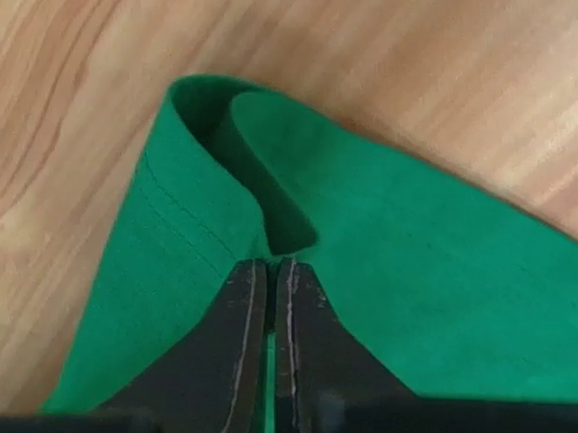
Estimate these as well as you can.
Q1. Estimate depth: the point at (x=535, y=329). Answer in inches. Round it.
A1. 8

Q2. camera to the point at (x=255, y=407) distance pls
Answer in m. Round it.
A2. 0.09

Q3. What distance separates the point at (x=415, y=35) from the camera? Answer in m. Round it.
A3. 0.19

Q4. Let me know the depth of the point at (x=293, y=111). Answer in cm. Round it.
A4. 19

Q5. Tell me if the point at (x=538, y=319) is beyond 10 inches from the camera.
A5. No.

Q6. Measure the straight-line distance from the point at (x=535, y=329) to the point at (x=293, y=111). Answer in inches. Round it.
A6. 3

